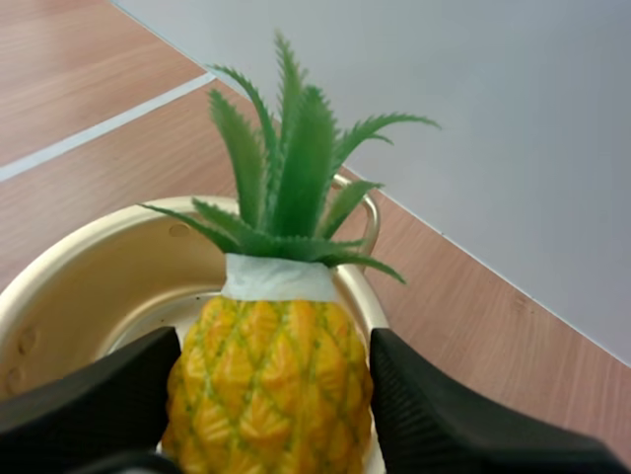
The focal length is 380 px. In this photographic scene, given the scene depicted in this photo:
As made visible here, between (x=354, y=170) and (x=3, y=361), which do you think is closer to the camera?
(x=3, y=361)

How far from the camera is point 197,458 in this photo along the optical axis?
87mm

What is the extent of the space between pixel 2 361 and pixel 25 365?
0.054 ft

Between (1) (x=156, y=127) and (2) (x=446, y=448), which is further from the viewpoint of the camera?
(1) (x=156, y=127)

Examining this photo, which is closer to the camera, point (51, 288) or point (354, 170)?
point (51, 288)

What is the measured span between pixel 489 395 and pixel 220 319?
210 mm

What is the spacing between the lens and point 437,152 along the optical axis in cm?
26.5

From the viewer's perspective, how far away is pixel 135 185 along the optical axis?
0.916ft

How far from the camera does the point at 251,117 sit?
1.135 feet

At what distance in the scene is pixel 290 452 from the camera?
0.274ft

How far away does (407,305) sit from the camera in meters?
0.266

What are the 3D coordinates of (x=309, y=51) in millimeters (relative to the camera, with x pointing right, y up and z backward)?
(-7, 141, -283)

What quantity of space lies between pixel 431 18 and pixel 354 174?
139 mm

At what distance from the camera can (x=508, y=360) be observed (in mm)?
256

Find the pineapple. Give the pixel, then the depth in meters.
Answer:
[268, 405], 0.084 meters

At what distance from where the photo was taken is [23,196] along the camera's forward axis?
25.7 centimetres

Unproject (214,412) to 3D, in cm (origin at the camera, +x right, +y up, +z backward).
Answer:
(-2.4, -3.9, -8.7)

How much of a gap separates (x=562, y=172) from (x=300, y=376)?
20.8cm
